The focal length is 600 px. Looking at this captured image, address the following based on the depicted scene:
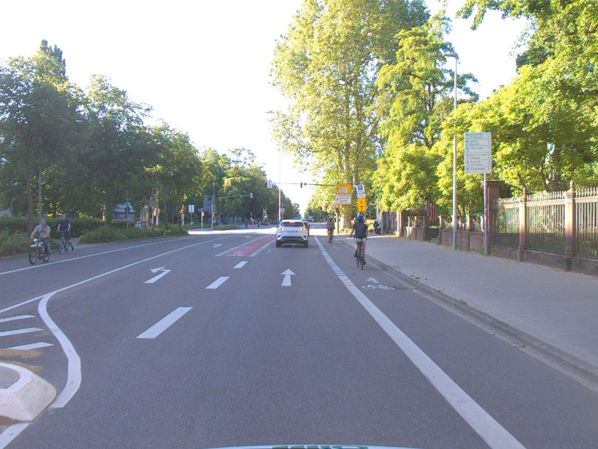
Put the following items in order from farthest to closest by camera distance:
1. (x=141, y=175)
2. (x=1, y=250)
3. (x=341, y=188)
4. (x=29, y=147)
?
(x=341, y=188)
(x=141, y=175)
(x=29, y=147)
(x=1, y=250)

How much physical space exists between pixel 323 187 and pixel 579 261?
191 ft

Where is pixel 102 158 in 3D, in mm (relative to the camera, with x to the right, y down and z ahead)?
(-13566, -4361, 41499)

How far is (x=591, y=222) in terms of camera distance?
608 inches

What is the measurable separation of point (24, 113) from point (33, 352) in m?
23.9

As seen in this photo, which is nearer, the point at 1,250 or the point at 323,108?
the point at 1,250

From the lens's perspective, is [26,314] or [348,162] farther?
[348,162]

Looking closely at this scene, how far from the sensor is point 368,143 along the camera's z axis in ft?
220

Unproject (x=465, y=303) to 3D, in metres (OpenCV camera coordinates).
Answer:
(3.10, 1.40, 11.30)

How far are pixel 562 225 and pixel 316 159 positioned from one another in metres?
50.3

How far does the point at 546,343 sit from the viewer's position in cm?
772

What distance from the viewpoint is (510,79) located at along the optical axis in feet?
78.0

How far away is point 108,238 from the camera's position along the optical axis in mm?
42942

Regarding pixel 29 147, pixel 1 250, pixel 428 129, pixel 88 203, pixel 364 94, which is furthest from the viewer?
pixel 364 94

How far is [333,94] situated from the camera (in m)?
67.0

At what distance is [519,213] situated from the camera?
2067 centimetres

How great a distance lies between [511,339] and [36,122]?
2528 cm

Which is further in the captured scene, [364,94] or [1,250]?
[364,94]

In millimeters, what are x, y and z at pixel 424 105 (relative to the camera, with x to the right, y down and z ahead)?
(10545, -9499, 50796)

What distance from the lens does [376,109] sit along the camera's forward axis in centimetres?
5697

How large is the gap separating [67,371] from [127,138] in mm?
36943

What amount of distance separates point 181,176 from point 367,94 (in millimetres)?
27699

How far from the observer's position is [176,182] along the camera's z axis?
197 ft
